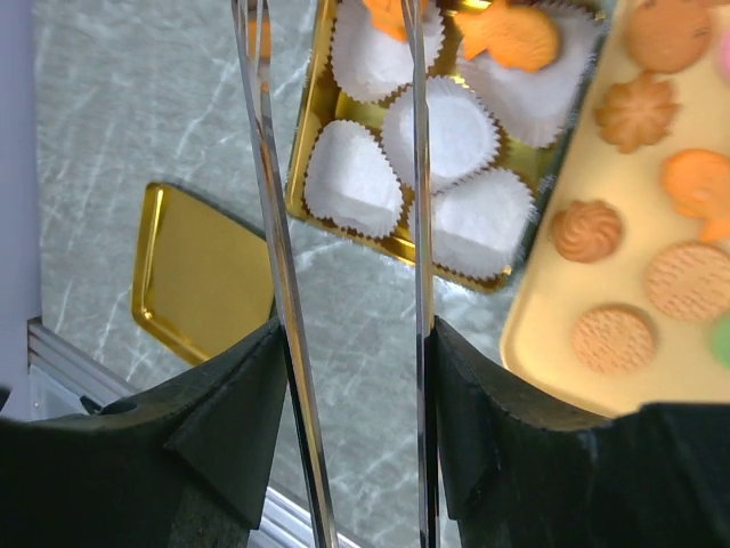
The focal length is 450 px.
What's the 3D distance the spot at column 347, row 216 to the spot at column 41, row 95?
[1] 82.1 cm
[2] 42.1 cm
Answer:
[2]
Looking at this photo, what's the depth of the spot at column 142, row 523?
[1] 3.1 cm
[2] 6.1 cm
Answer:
[2]
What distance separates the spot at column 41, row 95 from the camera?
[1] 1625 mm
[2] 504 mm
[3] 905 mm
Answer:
[2]
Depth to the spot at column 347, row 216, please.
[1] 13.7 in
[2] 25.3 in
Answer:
[1]
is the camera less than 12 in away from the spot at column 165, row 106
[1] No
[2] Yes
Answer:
[1]
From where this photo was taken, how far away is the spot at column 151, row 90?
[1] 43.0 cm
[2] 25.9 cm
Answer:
[1]
